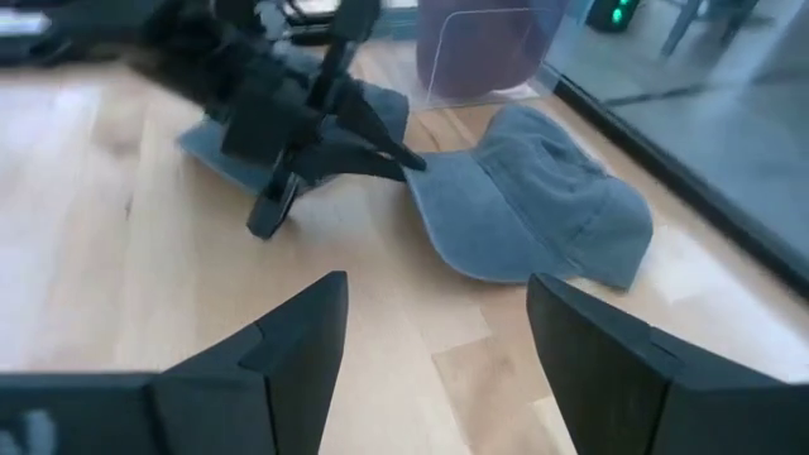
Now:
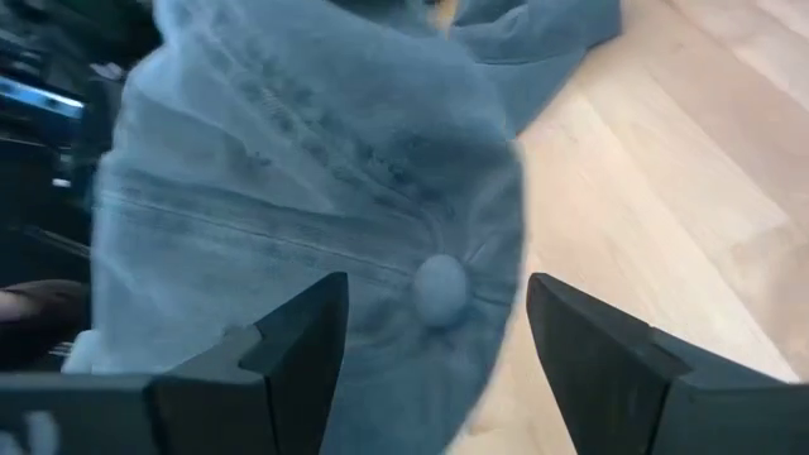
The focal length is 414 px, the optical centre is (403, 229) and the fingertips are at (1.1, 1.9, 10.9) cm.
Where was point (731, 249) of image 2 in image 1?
[449, 352]
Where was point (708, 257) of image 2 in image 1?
[432, 357]
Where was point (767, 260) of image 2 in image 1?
[473, 368]
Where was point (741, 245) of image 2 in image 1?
[456, 349]
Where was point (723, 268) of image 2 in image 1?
[441, 368]
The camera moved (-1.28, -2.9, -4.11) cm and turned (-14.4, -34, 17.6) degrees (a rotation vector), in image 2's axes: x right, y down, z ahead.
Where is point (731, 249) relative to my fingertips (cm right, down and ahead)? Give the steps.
In image 1: (449, 352)
Lens distortion: small
Without the rotation = (449, 352) rotated by (14.4, 34, -17.6) degrees = (775, 194)
Disparity in y = 194 - 249 = -55 px
Pixels from centre = 194 - 229 = -35 px
Depth = (focal length * move down - pixels from centre * move ahead) / disparity = (414 * (-2.9) - (-35) * (-4.11)) / (-55) = (-1200.6 - 143.85) / (-55) = -1344.45 / (-55) = 24.4 cm
Right of the camera ~ 19.6 cm
Down from the camera ~ 1.2 cm
From the fingertips = (right, down, depth) - fingertips = (19.6, 1.2, 24.4) - (1.1, 1.9, 10.9) = (18.5, -0.7, 13.5) cm
Is that point where the fingertips would close? no
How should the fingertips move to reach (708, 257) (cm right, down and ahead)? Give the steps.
In image 1: (432, 357)
Lens distortion: small
Without the rotation = (432, 357) rotated by (14.4, 34, -17.6) degrees = (749, 205)
Disparity in y = 205 - 257 = -52 px
Pixels from centre = 205 - 229 = -24 px
Depth = (focal length * move down - pixels from centre * move ahead) / disparity = (414 * (-2.9) - (-24) * (-4.11)) / (-52) = (-1200.6 - 98.64) / (-52) = -1299.24 / (-52) = 25.0 cm
Right of the camera ~ 18.7 cm
Down from the camera ~ 1.7 cm
From the fingertips = (right, down, depth) - fingertips = (18.7, 1.7, 25.0) - (1.1, 1.9, 10.9) = (17.6, -0.2, 14.1) cm
Is that point where the fingertips would close? no
